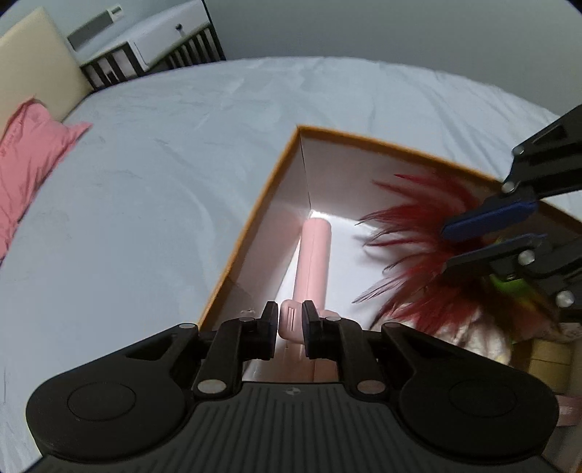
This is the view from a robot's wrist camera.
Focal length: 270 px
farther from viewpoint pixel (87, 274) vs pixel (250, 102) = pixel (250, 102)
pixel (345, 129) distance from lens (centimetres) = 29.1
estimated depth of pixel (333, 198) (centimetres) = 21.6
